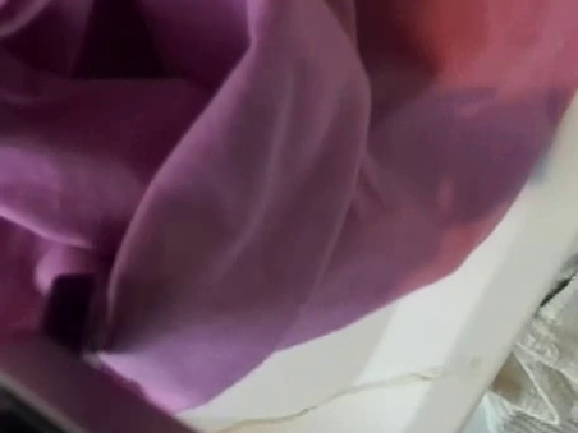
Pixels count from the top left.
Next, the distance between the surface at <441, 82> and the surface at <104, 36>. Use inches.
3.3 inches
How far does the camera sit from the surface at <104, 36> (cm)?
17.7 centimetres
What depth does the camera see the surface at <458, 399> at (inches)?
12.1 inches
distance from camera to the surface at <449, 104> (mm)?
225 millimetres
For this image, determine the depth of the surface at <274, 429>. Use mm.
297 millimetres
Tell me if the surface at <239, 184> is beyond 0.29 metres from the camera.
no
